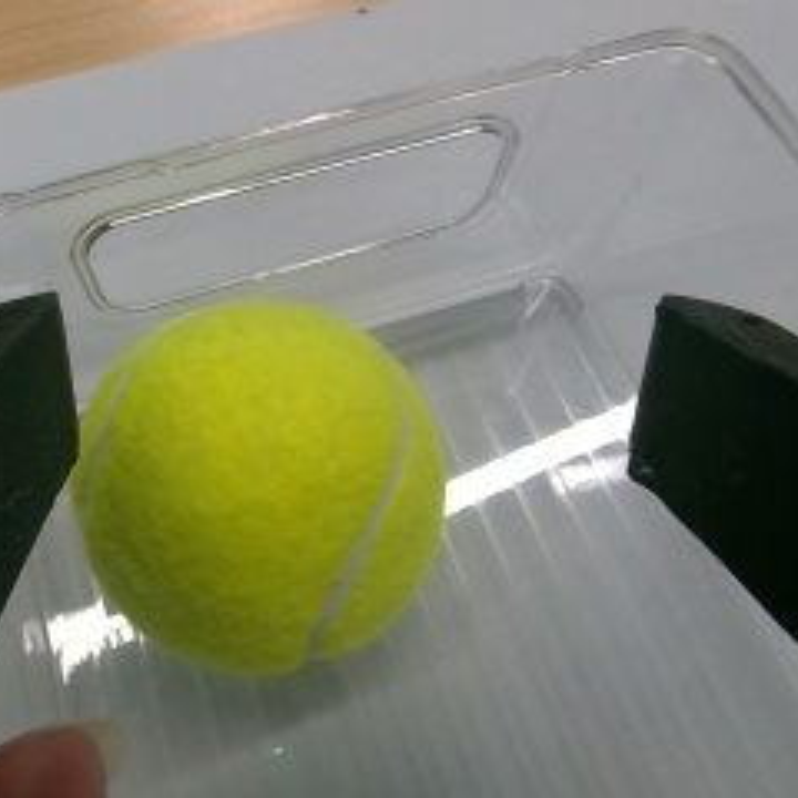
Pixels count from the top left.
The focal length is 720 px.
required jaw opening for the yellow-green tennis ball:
6.2cm
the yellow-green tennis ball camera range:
11.1cm
